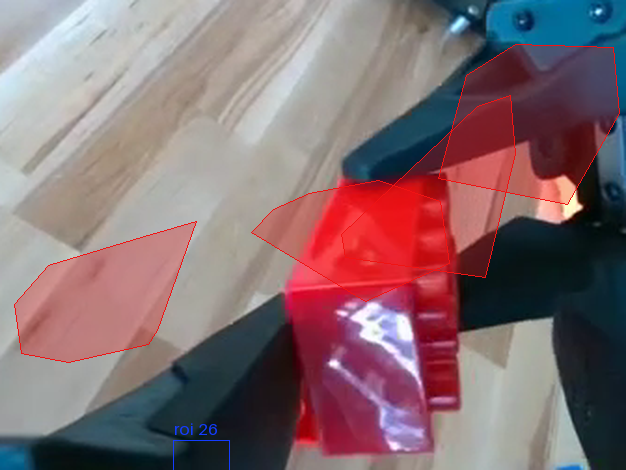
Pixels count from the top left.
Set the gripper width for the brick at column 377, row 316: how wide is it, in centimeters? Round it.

about 3 centimetres

